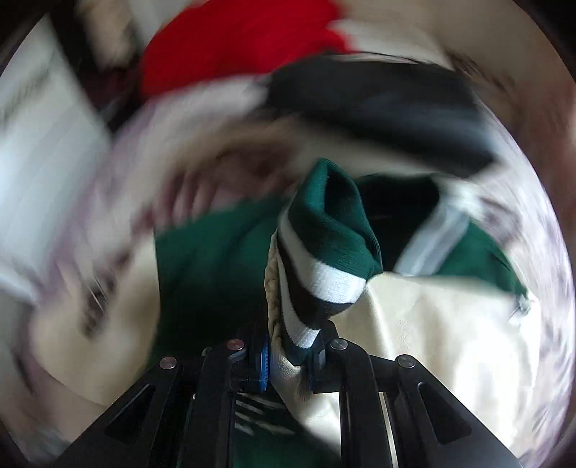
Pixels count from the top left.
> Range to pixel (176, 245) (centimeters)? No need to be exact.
19 centimeters
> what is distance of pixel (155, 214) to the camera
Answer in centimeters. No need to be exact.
23 centimeters
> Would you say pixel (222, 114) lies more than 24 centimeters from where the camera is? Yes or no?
yes
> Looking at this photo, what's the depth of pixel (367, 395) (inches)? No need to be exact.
2 inches
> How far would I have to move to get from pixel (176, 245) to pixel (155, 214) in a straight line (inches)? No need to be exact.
3 inches
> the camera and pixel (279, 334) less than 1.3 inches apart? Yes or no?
no
